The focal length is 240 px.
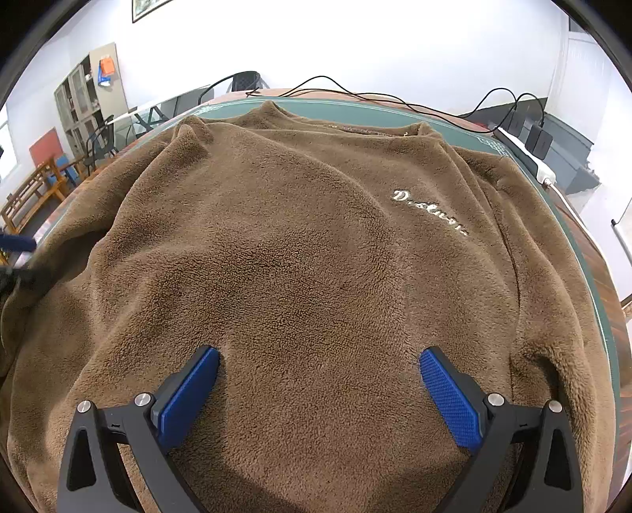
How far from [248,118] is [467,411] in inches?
14.38

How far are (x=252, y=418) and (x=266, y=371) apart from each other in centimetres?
2.4

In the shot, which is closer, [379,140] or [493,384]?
[493,384]

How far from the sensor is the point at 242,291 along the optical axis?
0.420 ft

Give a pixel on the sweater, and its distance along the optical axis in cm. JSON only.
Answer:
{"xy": [300, 244], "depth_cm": 14.5}

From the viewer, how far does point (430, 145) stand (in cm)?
22.2

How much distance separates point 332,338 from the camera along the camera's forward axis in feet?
0.380

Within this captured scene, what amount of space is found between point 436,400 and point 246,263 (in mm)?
122

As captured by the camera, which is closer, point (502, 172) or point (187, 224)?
point (187, 224)

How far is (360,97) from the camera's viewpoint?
49.0 centimetres

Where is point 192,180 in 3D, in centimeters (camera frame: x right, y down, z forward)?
(-11.1, -8.6, 17.8)

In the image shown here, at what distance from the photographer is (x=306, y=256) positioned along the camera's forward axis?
0.141 metres

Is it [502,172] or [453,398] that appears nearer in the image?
[453,398]

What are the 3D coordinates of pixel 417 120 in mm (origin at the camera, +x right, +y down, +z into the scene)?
(195, -320, 385)

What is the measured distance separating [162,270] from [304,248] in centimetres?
8.7

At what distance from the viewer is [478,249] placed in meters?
0.146

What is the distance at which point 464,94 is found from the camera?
1213mm

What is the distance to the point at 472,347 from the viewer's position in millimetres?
109
